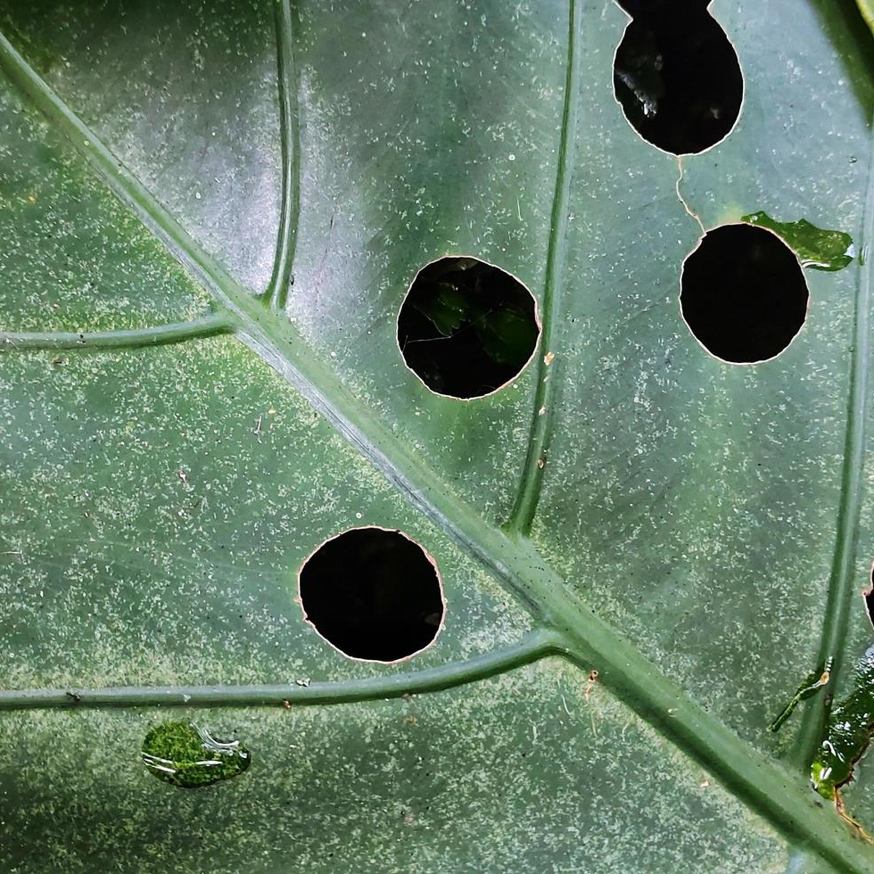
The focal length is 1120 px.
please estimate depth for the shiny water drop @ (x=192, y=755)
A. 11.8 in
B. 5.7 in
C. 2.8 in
B

